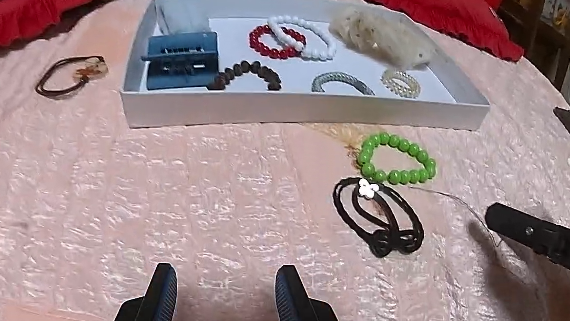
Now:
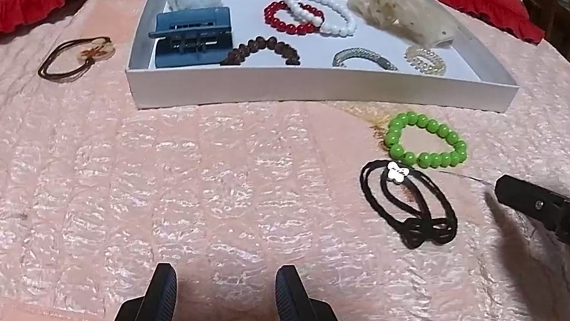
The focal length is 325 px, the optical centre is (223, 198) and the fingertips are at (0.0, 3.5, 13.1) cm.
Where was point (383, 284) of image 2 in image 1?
[352, 289]
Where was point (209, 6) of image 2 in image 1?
[198, 30]
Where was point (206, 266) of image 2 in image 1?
[193, 271]
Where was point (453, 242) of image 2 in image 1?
[419, 251]
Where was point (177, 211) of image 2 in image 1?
[166, 222]
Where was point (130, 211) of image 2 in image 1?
[123, 222]
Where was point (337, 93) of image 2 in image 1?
[314, 115]
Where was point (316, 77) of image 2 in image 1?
[295, 101]
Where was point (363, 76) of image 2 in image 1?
[339, 100]
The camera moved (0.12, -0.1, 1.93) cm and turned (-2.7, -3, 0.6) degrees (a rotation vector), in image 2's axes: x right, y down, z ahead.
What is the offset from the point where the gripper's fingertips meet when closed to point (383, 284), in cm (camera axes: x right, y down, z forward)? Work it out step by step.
In image 1: (352, 289)
Lens distortion: too large to triangulate
Depth by eye ~ 14.2 cm
Right of the camera ~ 7.8 cm
Down from the camera ~ 4.3 cm
Offset = (right, down, depth) - fingertips = (7.8, 4.3, 14.2) - (0.0, 3.5, 13.1) = (7.8, 0.8, 1.1) cm
Between the fingers? no
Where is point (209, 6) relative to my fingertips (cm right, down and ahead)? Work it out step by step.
In image 1: (198, 30)
Lens distortion: too large to triangulate
Depth by eye ~ 25.5 cm
Right of the camera ~ -1.3 cm
Down from the camera ~ -17.3 cm
Offset = (right, down, depth) - fingertips = (-1.3, -17.3, 25.5) - (0.0, 3.5, 13.1) = (-1.3, -20.8, 12.4) cm
Between the fingers? no
